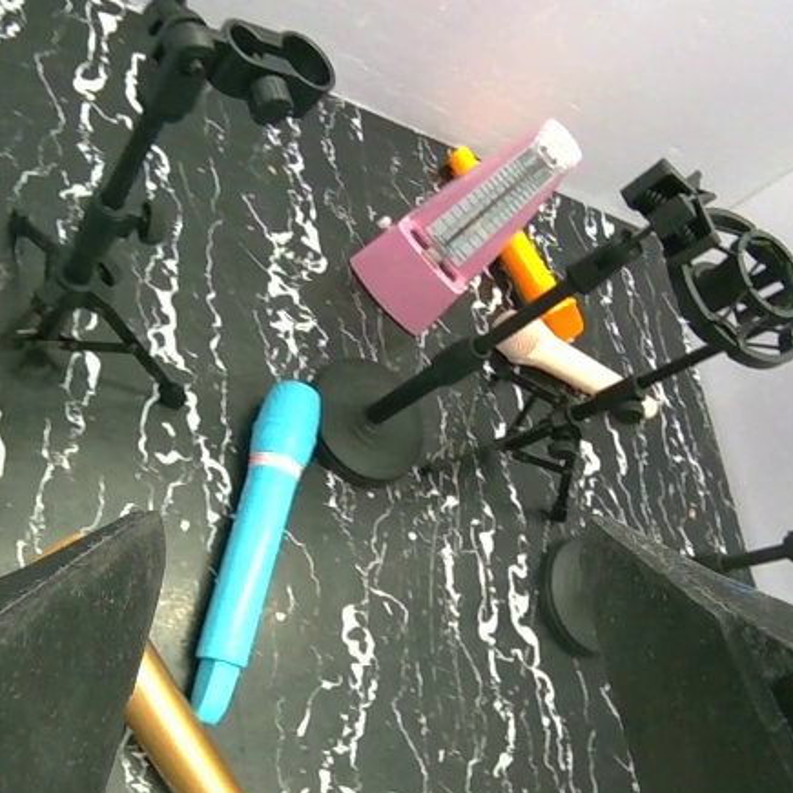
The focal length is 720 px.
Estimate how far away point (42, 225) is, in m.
0.49
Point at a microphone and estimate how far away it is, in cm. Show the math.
Location: (287, 423)
Edge pixels: (199, 715), (300, 384)
Size in the image = sqrt((300 - 199)**2 + (715 - 384)**2) = 346 px
Actual size ~ 22.9 cm
Distance from the camera = focal length * actual size / size in the image = 720 * 22.9 / 346 = 47.7 cm
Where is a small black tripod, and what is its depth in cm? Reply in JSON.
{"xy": [274, 72], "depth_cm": 27.6}
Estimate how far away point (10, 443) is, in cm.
43.0
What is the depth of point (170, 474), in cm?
48.1
